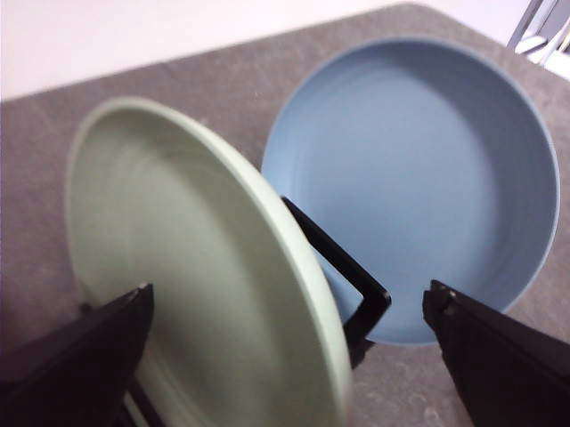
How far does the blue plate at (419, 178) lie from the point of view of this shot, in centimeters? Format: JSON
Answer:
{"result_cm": 27.6}
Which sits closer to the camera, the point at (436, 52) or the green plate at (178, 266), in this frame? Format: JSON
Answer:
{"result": "green plate at (178, 266)"}
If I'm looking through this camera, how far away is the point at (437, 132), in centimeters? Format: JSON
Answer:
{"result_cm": 26.6}
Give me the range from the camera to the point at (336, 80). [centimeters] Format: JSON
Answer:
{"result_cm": 29.6}
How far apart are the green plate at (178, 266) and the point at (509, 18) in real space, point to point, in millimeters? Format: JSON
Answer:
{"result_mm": 1343}
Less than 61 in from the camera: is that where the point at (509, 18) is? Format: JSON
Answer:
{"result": true}
